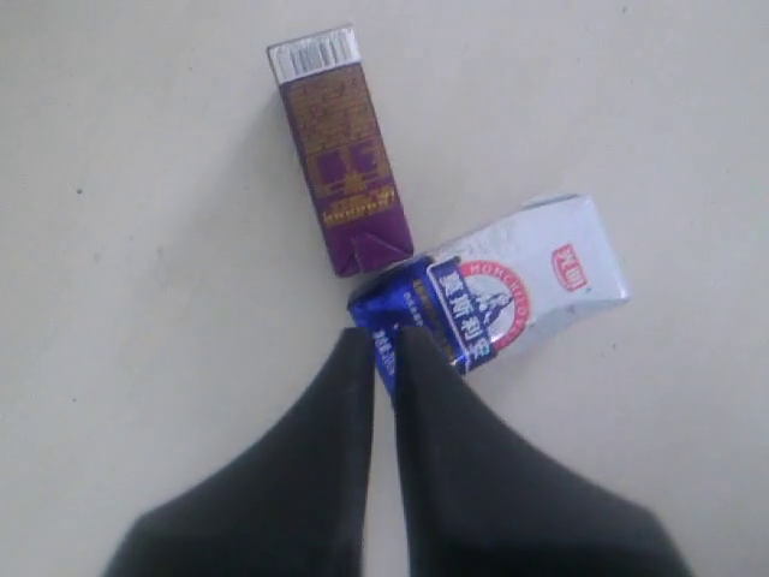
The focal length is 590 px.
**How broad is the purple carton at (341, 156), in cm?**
Looks like 3.0 centimetres.

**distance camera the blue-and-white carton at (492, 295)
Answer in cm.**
Close to 22.0 centimetres.

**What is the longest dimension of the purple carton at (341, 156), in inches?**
3.4 inches, roughly.

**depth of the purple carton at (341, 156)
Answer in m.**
Roughly 0.212 metres.

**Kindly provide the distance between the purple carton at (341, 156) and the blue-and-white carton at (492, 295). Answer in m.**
Around 0.075 metres, point to point.

